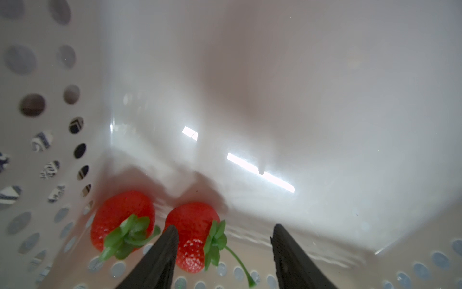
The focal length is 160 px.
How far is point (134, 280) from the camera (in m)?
0.059
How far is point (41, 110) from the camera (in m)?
0.061
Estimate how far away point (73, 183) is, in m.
0.086
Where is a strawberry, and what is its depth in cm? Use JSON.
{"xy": [195, 218], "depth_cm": 11.1}
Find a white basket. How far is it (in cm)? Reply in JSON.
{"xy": [320, 88], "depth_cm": 8.3}
